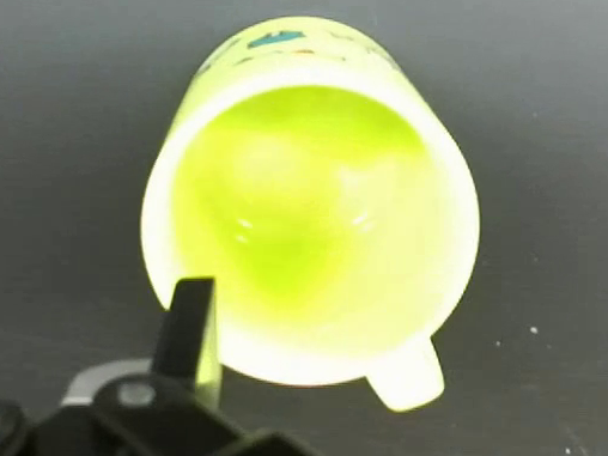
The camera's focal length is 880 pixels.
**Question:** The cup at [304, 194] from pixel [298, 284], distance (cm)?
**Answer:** 4.4

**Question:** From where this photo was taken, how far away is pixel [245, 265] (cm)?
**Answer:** 29.2

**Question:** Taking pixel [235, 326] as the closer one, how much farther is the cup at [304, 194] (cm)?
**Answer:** 8.0

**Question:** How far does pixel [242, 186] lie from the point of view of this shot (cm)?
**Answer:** 31.5

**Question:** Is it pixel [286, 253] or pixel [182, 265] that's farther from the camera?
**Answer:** pixel [286, 253]

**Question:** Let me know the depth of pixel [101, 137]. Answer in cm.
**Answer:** 31.1

